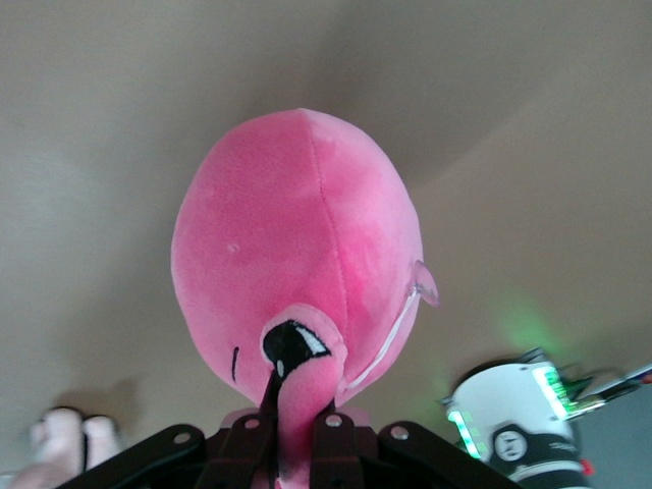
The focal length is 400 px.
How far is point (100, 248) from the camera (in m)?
0.42
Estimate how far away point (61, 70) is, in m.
0.32
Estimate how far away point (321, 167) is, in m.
0.17
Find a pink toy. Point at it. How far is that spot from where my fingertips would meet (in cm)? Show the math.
Where the fingertips would meet: at (302, 389), depth ≈ 16.4 cm
Pink toy: at (300, 274), depth ≈ 15.9 cm
Ahead = object depth - fingertip depth = 15.9 - 16.4 = -0.5 cm
Right of the fingertips ≈ -0.1 cm
Down from the fingertips ≈ -4.8 cm
Distance = √(ahead² + right² + down²) = √((-0.5)² + (-0.1)² + (-4.8)²) = 4.8 cm
